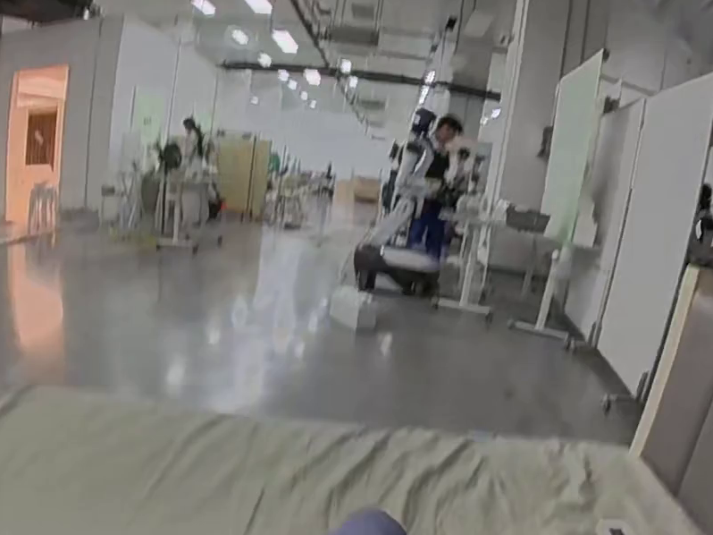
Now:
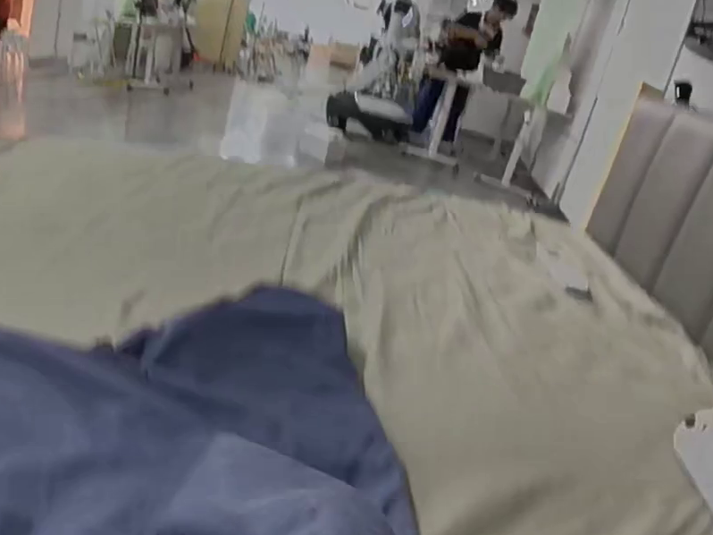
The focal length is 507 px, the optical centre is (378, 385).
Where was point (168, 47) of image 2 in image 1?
[195, 201]
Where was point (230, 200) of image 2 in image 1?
[249, 520]
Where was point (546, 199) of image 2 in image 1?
[583, 341]
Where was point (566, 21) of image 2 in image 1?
[582, 148]
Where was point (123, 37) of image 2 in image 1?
[151, 190]
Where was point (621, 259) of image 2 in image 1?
[688, 500]
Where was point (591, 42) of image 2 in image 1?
[610, 163]
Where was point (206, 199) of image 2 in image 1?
[222, 521]
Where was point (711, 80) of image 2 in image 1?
out of view
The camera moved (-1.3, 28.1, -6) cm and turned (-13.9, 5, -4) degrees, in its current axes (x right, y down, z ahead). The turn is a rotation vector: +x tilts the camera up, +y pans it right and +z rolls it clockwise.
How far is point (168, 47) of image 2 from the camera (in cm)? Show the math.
In image 1: (195, 201)
Lens distortion: too large to triangulate
Depth ≈ 478.7 cm
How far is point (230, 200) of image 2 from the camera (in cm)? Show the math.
In image 1: (249, 520)
Lens distortion: too large to triangulate
Depth ≈ 70.4 cm
